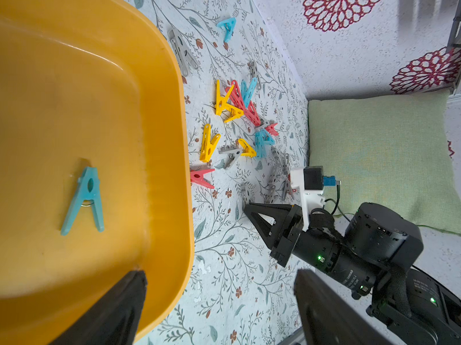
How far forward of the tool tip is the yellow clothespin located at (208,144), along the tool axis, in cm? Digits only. 22.0
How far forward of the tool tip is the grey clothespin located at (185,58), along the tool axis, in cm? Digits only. 26.1
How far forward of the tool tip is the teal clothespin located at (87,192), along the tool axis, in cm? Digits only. 8.3
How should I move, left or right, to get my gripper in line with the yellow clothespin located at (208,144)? left
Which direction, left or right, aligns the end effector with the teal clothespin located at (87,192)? left
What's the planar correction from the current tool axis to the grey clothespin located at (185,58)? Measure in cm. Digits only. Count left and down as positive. +5.6, -9.9
